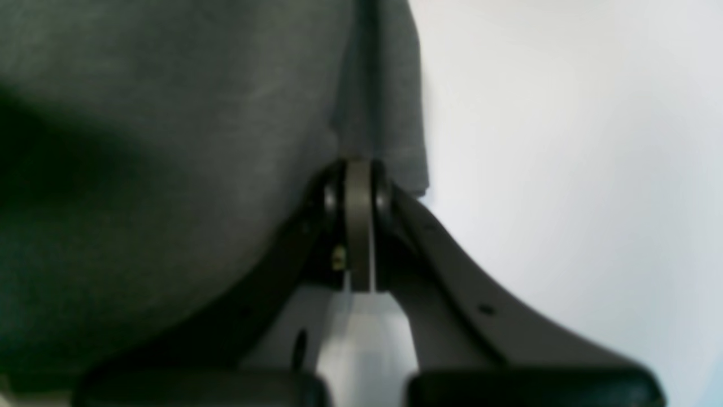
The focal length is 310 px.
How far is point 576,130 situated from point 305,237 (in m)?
0.14

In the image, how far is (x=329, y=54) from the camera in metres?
0.11

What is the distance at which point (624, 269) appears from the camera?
0.16 m

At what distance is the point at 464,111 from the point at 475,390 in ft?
0.38

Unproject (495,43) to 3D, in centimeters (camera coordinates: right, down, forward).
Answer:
(5.6, -6.8, 13.0)

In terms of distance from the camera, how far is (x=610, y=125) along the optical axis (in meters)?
0.15

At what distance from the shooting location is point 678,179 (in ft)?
0.55

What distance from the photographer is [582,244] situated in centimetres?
15.4

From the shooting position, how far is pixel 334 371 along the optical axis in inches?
4.99

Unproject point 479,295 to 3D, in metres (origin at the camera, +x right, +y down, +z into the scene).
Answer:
(0.023, 0.018, 0.061)

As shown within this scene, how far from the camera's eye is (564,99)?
142 mm

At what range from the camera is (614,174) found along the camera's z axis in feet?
0.51

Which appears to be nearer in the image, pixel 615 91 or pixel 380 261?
pixel 380 261

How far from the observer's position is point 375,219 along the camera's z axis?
93 mm

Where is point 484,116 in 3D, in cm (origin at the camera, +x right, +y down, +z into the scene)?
(5.2, -3.7, 13.2)

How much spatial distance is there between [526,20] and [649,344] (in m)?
0.19

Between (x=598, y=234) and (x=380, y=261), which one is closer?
(x=380, y=261)

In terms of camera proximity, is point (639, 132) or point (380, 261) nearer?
point (380, 261)

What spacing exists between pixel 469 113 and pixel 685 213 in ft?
0.49

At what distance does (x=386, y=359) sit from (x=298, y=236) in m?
0.08

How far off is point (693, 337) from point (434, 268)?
0.24 meters
